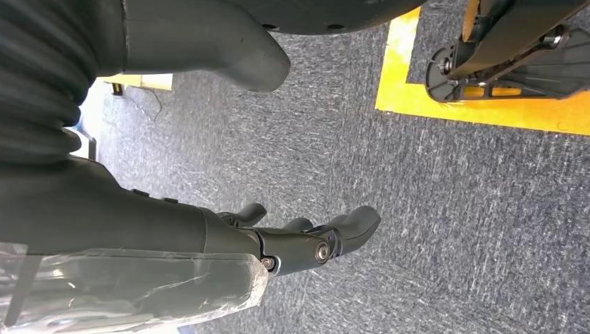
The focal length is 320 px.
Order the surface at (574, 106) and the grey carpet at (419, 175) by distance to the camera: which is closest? The surface at (574, 106).
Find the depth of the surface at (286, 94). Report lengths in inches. 42.0 in.
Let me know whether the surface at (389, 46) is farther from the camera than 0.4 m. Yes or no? Yes.
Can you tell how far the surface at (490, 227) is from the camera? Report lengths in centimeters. 65.1 cm.
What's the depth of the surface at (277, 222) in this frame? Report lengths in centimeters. 112.4 cm.
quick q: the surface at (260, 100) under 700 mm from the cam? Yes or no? No.
